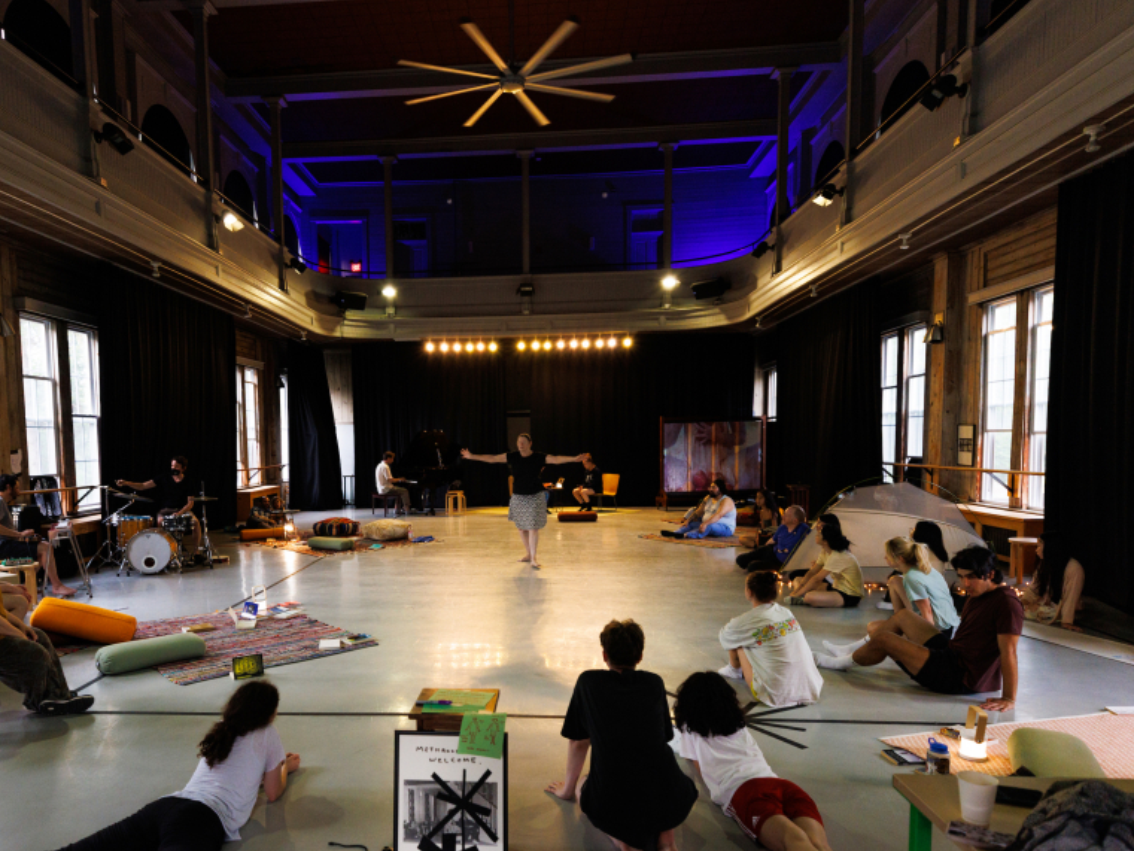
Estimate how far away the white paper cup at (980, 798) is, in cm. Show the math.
Opposite edges: (977, 772), (977, 825)
Actual span ≈ 11.1 cm
Span in pixels = 825 - 772 = 53 px
Focal length ≈ 780 px
Distance from the camera = focal length · actual span / span in pixels = 780 · 11.1 / 53 = 163.4 cm
